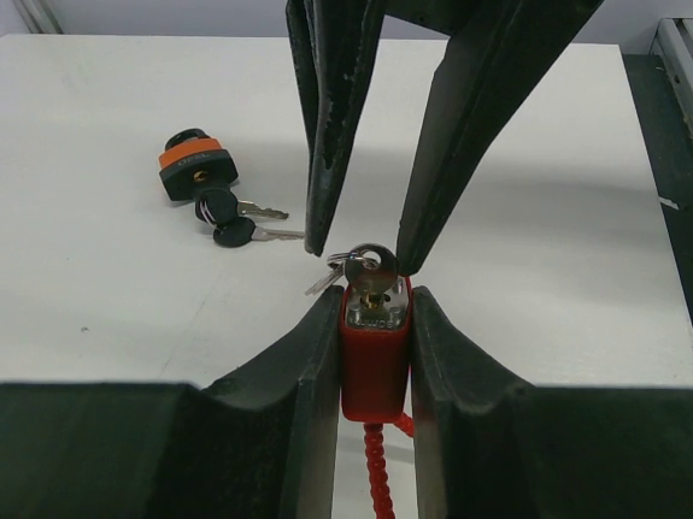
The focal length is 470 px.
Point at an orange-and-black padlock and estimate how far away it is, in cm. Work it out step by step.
Pixel: (194, 160)
Edge pixels: (160, 174), (227, 150)
Span in the image = sqrt((227 - 160)^2 + (174 - 150)^2) = 71 px
Actual span ≈ 4.4 cm
Distance = focal length * actual span / span in the image = 470 * 4.4 / 71 = 29.1 cm
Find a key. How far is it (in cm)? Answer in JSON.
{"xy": [242, 230], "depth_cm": 27.6}
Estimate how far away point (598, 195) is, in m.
0.284
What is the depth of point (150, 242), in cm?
28.3
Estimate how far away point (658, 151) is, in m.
0.336
